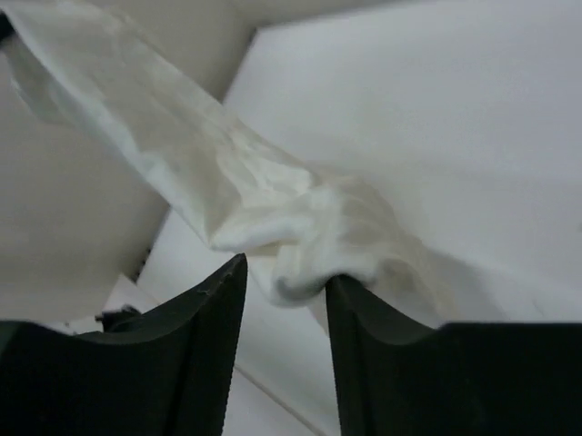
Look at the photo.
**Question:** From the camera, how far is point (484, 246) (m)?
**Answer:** 0.418 metres

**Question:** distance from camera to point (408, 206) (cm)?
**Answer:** 49.3 centimetres

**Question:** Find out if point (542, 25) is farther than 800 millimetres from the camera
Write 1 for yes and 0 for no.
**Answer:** 0

